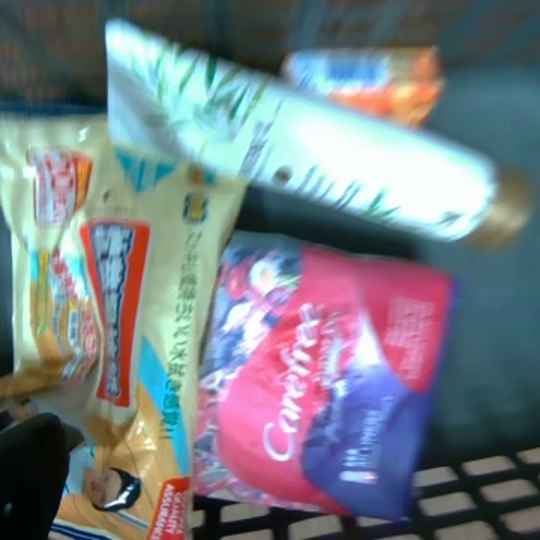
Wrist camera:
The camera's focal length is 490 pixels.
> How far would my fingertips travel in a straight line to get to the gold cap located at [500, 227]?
19.5 centimetres
